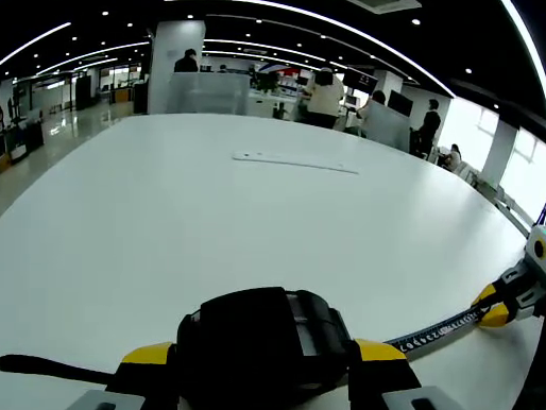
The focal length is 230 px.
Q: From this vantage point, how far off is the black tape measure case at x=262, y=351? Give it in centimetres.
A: 6.4
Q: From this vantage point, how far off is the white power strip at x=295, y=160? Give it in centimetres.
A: 47.3
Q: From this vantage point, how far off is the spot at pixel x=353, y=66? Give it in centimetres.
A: 566.7
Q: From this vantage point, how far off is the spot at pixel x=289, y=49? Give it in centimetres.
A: 534.6
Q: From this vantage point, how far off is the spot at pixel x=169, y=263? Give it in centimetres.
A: 18.5
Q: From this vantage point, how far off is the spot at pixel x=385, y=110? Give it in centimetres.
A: 140.4
